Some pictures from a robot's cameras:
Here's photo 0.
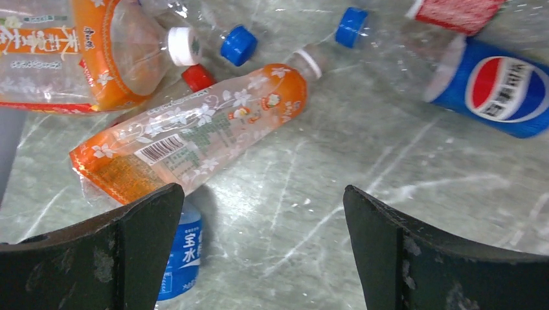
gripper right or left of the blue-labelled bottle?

left

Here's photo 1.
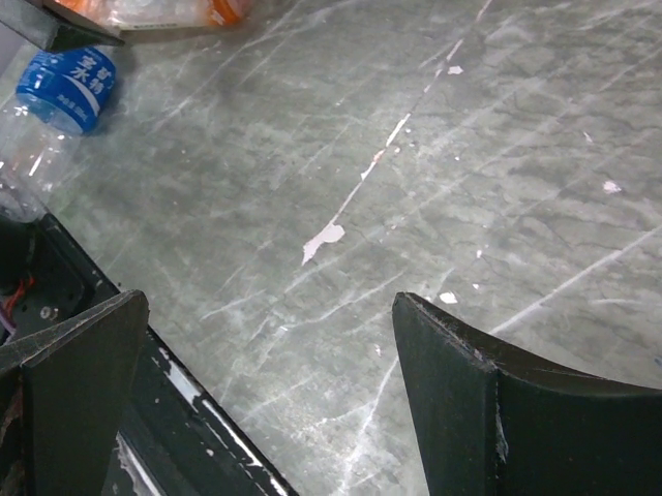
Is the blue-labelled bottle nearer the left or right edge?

left

